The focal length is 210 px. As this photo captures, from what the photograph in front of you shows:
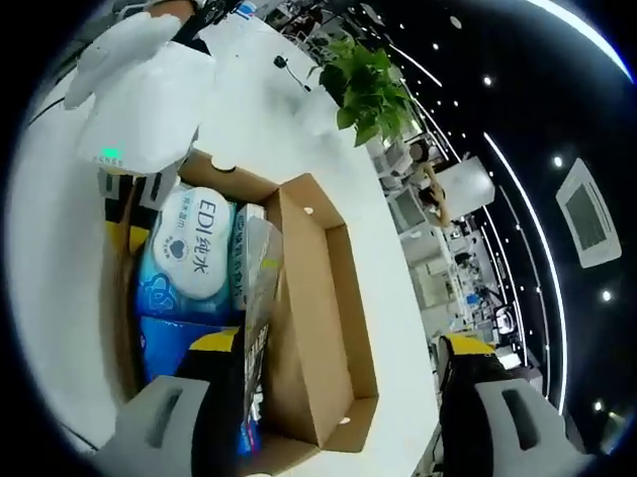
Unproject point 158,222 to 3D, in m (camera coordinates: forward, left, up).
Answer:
(0.148, 0.140, 0.014)

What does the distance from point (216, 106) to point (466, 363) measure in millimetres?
487

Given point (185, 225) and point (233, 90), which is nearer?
point (185, 225)

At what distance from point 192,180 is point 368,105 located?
47.3cm

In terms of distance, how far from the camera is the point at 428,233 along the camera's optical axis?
2.418 meters

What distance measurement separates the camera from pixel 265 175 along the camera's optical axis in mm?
367

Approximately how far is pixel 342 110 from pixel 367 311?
1.623ft

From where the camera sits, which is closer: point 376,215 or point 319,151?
point 319,151

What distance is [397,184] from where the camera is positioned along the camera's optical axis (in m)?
2.085

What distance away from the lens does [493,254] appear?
3.953m

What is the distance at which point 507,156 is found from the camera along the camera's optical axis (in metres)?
2.658

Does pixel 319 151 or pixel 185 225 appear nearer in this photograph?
pixel 185 225

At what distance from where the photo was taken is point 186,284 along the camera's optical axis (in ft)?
0.484

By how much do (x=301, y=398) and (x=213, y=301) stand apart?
0.387ft

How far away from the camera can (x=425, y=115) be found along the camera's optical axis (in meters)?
4.656

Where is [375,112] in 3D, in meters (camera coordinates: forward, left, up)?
(0.467, -0.142, 0.325)

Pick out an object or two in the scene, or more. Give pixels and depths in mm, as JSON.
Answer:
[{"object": "lid", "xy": [313, 329], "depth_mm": 214}]

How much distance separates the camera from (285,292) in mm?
193
